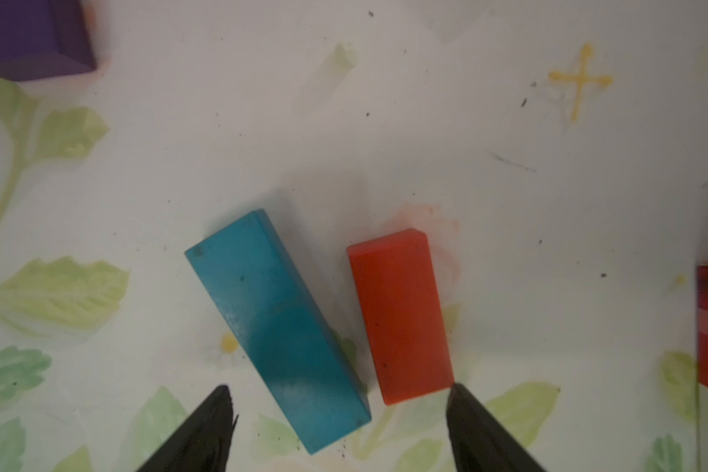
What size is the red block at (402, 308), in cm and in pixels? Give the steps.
Actual size: about 6.2 cm
Edge pixels: (385, 236), (422, 394)
Size in the image = sqrt((422 - 385)^2 + (394 - 236)^2) = 162 px
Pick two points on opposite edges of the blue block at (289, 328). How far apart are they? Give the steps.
Actual size: about 3.0 cm
Edge pixels: (247, 353), (319, 311)
Size in the image = sqrt((319 - 247)^2 + (353 - 311)^2) = 83 px
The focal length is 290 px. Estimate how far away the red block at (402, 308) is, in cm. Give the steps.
Depth = focal length * actual size / size in the image = 290 * 6.2 / 162 = 11.1 cm
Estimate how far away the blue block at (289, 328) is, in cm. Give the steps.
Depth = focal length * actual size / size in the image = 290 * 3.0 / 83 = 10.5 cm
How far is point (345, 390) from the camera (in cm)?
11.4
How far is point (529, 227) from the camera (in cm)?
12.1
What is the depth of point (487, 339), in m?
0.128
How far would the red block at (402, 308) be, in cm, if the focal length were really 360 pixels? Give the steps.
Depth = focal length * actual size / size in the image = 360 * 6.2 / 162 = 13.8 cm
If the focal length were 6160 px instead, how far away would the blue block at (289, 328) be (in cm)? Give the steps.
Depth = focal length * actual size / size in the image = 6160 * 3.0 / 83 = 222.7 cm
